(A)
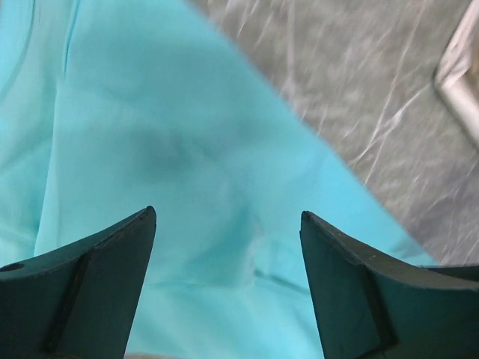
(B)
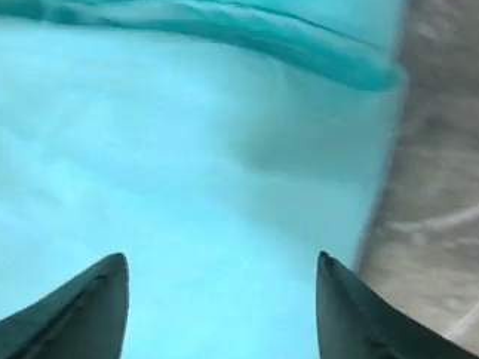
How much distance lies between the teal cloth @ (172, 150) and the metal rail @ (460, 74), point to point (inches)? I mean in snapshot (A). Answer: About 12.2 inches.
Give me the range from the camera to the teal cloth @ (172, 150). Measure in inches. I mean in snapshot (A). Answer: Roughly 8.3 inches.
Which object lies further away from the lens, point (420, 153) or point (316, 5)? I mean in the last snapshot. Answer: Point (420, 153).
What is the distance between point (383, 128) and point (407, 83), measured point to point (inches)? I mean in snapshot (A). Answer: Around 2.1 inches.
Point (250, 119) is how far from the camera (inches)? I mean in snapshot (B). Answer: 6.5 inches.
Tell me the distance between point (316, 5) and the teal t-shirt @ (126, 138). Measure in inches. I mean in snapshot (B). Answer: Roughly 2.9 inches in a straight line.
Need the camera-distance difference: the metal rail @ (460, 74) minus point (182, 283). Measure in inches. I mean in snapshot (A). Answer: That's about 2.0 inches.
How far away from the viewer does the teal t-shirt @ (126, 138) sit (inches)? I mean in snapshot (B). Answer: 7.2 inches, roughly.
